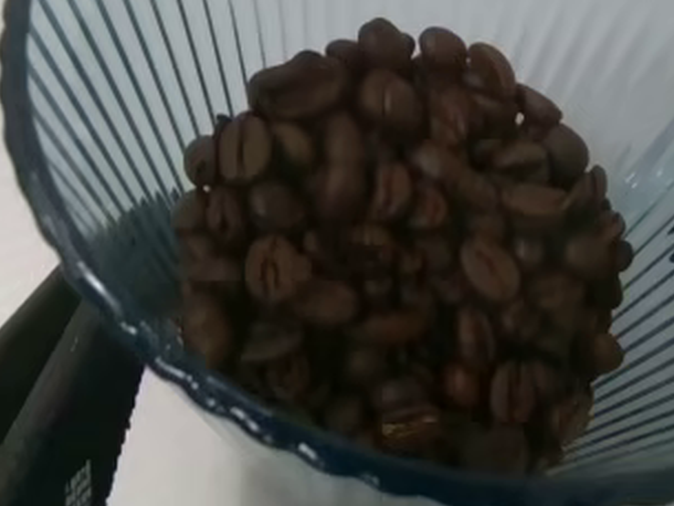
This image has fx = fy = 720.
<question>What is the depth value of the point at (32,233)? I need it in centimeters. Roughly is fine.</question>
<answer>17 cm, roughly.</answer>
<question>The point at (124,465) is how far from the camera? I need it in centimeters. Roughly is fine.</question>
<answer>That's 15 cm.</answer>
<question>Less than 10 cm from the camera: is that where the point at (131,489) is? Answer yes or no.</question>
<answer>No</answer>
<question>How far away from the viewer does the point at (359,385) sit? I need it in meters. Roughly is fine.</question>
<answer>0.11 m from the camera.</answer>
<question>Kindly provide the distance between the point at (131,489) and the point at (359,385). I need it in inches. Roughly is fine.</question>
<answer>It's about 3 in.</answer>
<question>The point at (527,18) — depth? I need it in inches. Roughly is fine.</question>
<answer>It's roughly 5 in from the lens.</answer>
